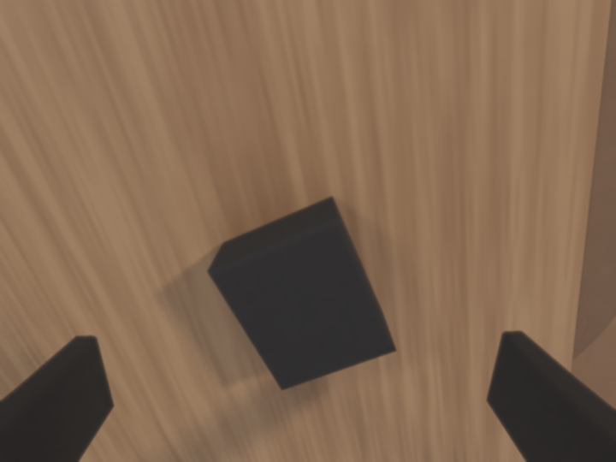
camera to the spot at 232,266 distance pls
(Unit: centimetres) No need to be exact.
10 centimeters
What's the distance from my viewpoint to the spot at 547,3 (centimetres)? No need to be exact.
10 centimeters
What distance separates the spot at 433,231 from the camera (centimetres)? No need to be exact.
12 centimeters
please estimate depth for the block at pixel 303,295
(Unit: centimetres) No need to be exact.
10 centimeters
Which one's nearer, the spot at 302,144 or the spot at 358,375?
the spot at 302,144
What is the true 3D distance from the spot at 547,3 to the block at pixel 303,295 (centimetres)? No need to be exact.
11 centimeters
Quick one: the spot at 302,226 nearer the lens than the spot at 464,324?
yes
